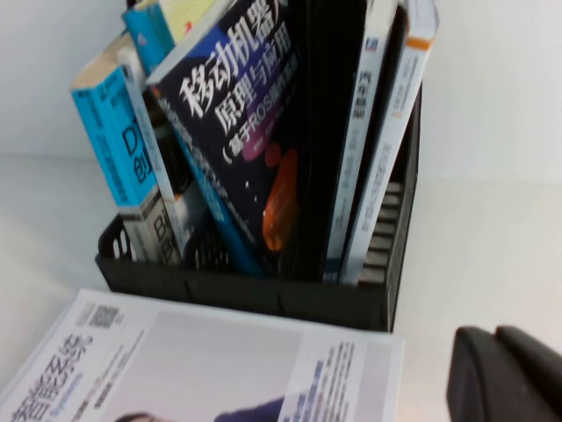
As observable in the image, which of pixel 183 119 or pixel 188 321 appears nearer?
pixel 183 119

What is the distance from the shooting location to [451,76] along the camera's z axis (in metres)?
0.538

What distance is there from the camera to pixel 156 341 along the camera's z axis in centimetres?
43.3

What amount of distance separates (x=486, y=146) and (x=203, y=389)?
0.395 metres

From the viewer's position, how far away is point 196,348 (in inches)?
16.62

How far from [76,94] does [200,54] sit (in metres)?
0.090

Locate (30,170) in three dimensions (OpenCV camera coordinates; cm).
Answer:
(-34.1, -7.6, 73.6)

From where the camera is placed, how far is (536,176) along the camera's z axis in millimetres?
580

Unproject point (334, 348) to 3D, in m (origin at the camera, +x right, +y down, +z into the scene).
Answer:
(0.044, 0.094, 0.403)

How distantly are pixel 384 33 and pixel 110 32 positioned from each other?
1.295ft

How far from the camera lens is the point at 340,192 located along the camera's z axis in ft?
1.330

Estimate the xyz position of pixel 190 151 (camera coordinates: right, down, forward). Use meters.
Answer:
(-0.064, -0.055, 0.392)

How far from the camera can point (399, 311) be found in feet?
1.570

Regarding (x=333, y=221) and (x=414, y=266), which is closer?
(x=333, y=221)

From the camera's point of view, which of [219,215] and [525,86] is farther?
[525,86]

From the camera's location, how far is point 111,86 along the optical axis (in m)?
0.377

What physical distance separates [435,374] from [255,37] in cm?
30.4

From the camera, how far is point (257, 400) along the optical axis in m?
0.380

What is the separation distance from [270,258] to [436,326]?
15.7 cm

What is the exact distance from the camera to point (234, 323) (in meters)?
0.434

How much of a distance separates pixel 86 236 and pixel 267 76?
0.306 m

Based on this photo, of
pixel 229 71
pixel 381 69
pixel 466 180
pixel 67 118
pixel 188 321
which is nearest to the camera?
pixel 381 69

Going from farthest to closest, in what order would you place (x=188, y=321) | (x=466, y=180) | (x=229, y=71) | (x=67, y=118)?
1. (x=67, y=118)
2. (x=466, y=180)
3. (x=188, y=321)
4. (x=229, y=71)
